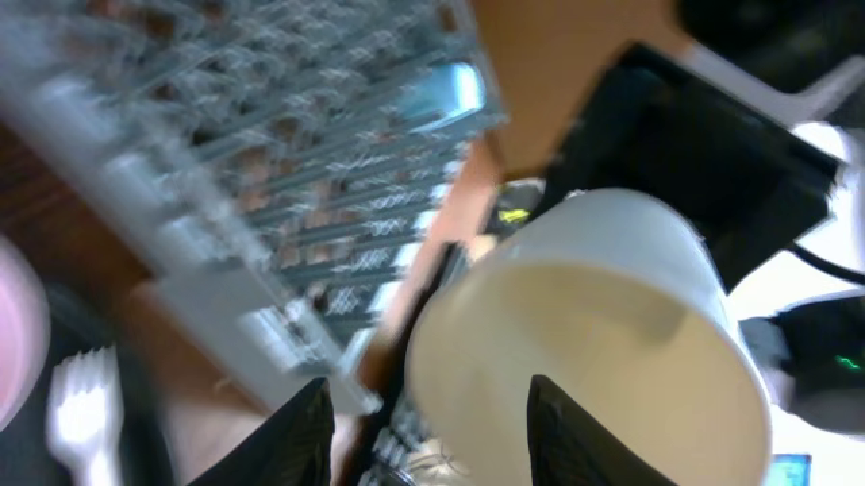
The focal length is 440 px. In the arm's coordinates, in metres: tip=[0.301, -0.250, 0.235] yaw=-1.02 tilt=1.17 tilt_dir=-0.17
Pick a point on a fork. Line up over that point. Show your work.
Fork: pixel (85, 400)
Spot straight below the gripper: (26, 386)
Gap right in the picture ~ 0.026 m
Gap up in the picture ~ -0.008 m
Picture right, in the arm's axes = (cos(yaw), sin(yaw)) = (cos(-1.02), sin(-1.02)) = (0.523, -0.852)
Picture up, in the arm's axes = (-sin(yaw), cos(yaw)) = (0.852, 0.523)
Move = gap right * picture right + gap up * picture up = 0.026 * (0.523, -0.852) + (-0.008) * (0.852, 0.523) = (0.007, -0.026) m
Goal = tip + move = (0.301, -0.250) + (0.007, -0.026) = (0.308, -0.276) m
Distance to move = sqrt(0.007**2 + (-0.026)**2) = 0.027 m
Lined up already (within 0.02 m)? 0.027 >= 0.02, so no
